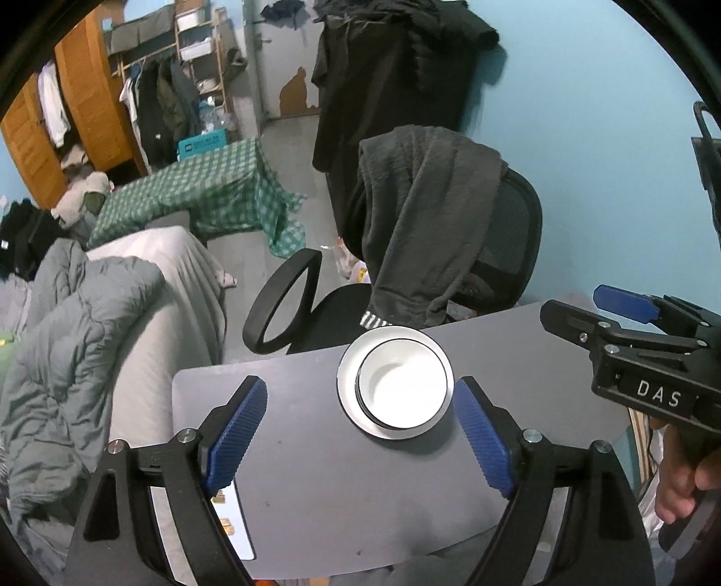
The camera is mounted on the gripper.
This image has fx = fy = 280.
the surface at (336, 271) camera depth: 131.7 cm
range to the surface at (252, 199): 127.3 cm
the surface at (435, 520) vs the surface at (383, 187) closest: the surface at (435, 520)
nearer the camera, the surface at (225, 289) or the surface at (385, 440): the surface at (385, 440)
